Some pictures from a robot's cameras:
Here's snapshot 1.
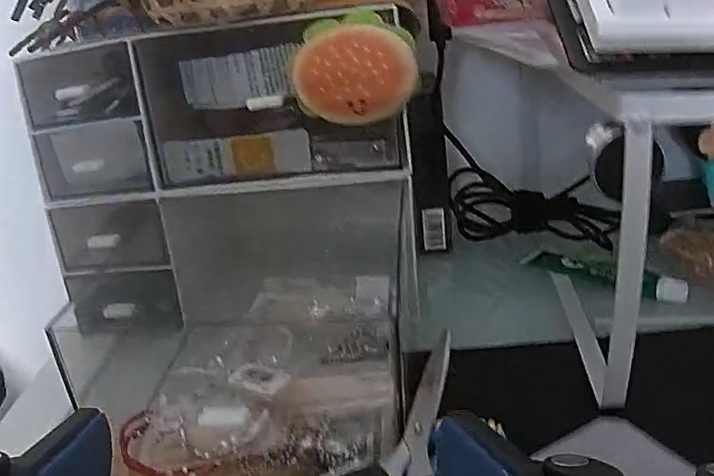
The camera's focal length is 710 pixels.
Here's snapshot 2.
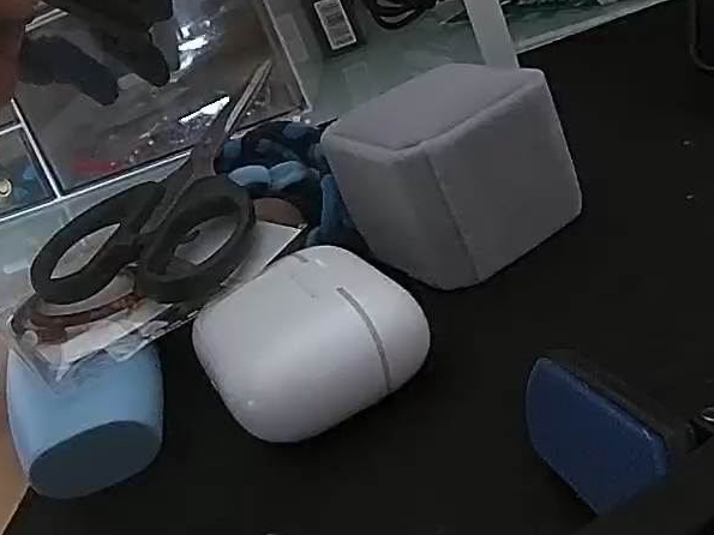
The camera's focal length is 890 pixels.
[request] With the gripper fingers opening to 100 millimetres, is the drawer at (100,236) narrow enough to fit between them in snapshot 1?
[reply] yes
